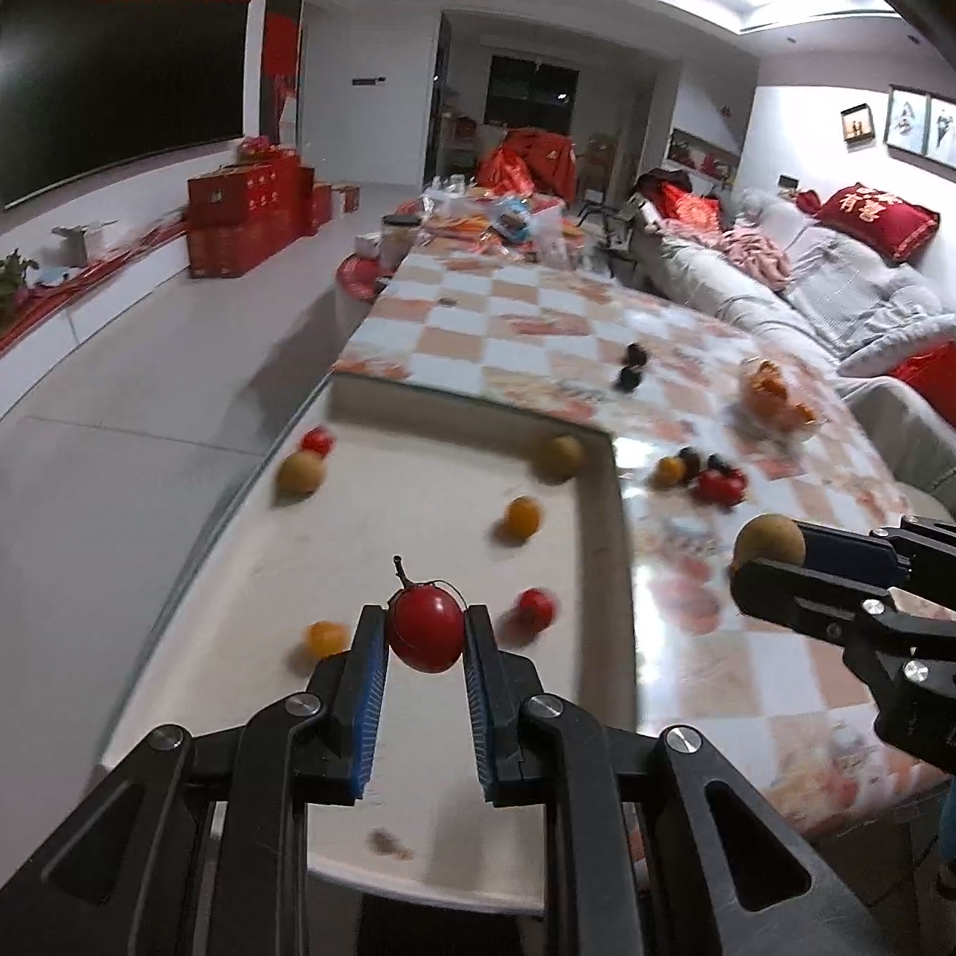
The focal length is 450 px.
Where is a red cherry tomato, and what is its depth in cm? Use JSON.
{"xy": [426, 631], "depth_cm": 10.9}
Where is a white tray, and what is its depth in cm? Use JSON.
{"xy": [393, 780], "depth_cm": 16.5}
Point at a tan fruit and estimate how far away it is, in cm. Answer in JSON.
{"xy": [769, 541], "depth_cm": 11.1}
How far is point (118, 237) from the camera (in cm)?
152.3
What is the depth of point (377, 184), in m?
3.945
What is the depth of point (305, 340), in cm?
151.3
